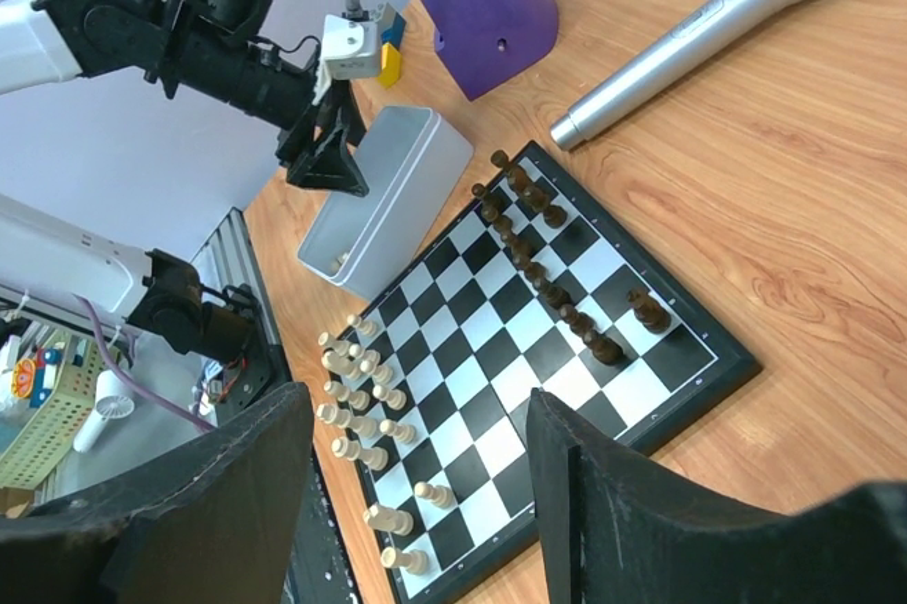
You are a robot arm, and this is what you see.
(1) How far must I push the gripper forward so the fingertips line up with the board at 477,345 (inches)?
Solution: 7.9 in
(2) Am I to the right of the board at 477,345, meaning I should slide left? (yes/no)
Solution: no
